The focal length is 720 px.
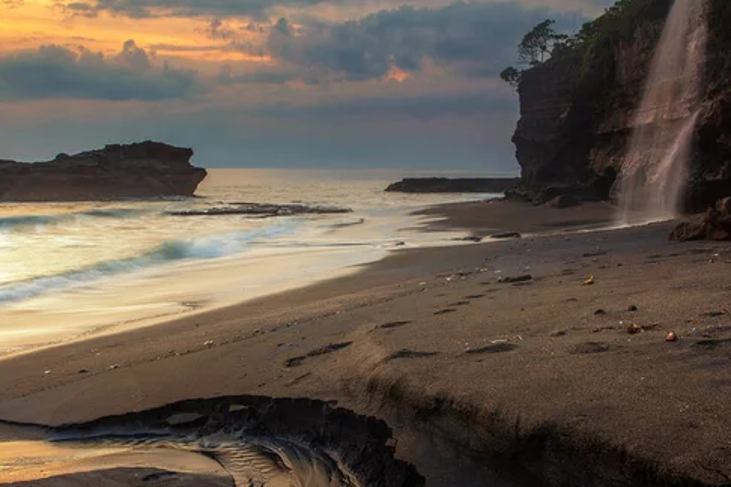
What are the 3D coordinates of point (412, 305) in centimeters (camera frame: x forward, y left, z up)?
(739, -49, -64)

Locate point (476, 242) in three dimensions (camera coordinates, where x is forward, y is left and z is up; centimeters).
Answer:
(1751, -268, 2)

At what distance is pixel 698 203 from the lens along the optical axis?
18.6 meters

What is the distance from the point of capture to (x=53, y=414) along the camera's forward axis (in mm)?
5315

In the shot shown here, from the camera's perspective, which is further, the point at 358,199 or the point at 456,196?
the point at 456,196

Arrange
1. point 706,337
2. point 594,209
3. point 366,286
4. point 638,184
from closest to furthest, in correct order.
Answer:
point 706,337
point 366,286
point 638,184
point 594,209

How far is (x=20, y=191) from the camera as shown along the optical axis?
67353mm

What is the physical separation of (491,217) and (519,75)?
2622 cm

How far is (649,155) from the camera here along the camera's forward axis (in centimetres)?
2259

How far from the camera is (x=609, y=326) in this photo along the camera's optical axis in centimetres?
488

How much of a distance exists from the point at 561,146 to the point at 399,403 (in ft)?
119

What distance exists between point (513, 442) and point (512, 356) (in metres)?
1.10

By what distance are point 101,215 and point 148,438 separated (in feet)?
116

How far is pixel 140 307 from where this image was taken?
1080cm

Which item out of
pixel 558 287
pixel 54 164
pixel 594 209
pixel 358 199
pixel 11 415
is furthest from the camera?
pixel 54 164

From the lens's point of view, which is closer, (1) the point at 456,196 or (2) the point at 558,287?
(2) the point at 558,287

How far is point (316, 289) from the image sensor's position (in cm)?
1109

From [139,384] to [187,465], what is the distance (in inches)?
67.4

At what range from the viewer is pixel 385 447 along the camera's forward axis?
3830mm

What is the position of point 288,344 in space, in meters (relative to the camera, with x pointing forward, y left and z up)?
(6.21, 0.67, -0.88)

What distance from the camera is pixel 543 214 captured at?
94.7ft

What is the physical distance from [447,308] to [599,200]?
26713 mm
